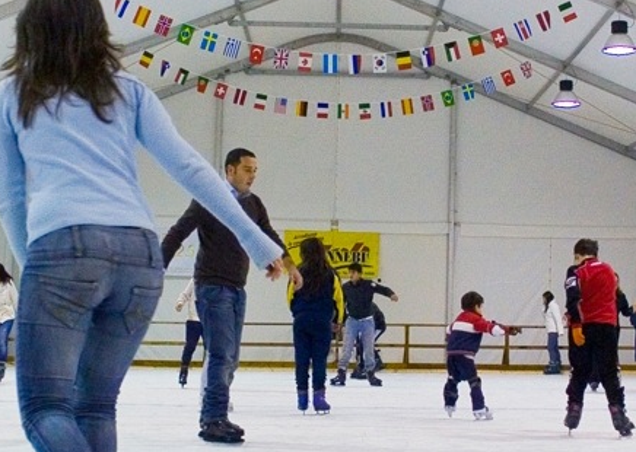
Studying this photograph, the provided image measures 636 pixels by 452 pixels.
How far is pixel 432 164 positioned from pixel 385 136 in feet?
3.24

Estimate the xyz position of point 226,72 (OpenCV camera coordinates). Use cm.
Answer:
(-163, -276, 2208)

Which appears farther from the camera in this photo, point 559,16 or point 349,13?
point 349,13

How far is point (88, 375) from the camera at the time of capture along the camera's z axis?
97.0 inches

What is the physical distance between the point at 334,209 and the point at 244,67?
3.01 metres

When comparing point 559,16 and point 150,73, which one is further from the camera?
point 150,73

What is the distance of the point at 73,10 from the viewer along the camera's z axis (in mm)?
2457

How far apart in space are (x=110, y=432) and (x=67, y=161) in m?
0.56

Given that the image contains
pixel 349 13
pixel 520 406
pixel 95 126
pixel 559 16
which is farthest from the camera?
pixel 349 13

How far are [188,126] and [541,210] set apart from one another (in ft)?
21.5

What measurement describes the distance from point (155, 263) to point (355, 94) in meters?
20.0

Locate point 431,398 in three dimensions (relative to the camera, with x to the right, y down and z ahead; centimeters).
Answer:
(103, 158, 1117)

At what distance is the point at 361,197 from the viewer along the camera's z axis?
22304 mm

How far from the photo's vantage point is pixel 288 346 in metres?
21.7

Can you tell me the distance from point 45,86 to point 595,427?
20.0 ft

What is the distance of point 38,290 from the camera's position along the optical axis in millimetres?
2276

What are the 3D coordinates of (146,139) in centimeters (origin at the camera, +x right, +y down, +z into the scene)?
(-35, -18, 251)

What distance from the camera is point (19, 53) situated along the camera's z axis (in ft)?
8.08

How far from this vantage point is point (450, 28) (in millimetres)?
19152

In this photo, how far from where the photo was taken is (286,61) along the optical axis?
15.2 meters

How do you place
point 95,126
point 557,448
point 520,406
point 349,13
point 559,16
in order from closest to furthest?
point 95,126 < point 557,448 < point 520,406 < point 559,16 < point 349,13

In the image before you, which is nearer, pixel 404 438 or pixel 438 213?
pixel 404 438

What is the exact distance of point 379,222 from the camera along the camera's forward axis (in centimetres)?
2220
